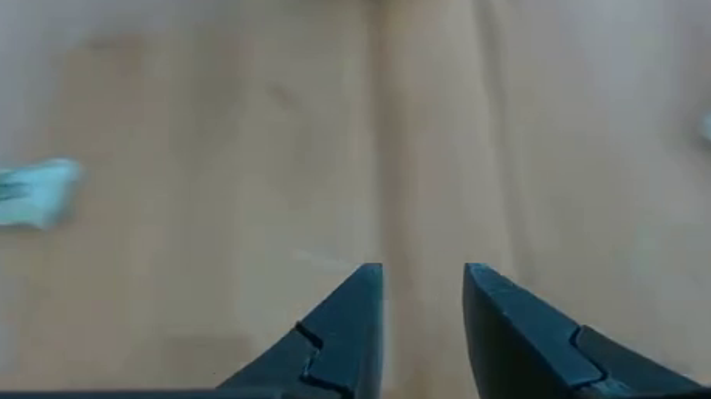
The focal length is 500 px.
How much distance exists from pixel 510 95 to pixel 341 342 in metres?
0.134

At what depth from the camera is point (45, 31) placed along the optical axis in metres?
0.226

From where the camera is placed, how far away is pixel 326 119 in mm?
187

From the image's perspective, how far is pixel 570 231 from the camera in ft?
0.518

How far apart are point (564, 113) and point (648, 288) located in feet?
0.209

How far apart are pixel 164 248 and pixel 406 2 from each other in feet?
0.425

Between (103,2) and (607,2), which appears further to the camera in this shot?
(103,2)

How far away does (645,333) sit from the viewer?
144 mm

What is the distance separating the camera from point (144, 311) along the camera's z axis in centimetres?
17.6

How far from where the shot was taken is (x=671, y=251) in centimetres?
15.0

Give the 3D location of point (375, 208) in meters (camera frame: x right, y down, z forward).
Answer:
(0.007, 0.003, 0.173)

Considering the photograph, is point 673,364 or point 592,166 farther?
point 592,166

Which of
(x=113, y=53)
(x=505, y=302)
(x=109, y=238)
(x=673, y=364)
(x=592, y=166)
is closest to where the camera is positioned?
(x=505, y=302)

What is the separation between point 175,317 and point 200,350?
0.048ft

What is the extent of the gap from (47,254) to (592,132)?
0.199m

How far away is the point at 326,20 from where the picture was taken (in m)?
0.202

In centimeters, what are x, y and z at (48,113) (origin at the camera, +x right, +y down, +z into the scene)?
(-12.4, -3.5, 21.1)

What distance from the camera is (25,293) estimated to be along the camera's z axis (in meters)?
0.186

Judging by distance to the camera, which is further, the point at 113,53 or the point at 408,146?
the point at 113,53

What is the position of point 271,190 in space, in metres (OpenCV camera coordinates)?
(-0.029, -0.003, 0.182)

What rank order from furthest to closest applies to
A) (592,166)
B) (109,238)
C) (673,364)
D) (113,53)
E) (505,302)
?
1. (113,53)
2. (109,238)
3. (592,166)
4. (673,364)
5. (505,302)

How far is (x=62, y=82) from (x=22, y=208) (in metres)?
0.057

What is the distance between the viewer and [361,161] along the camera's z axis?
18.0cm
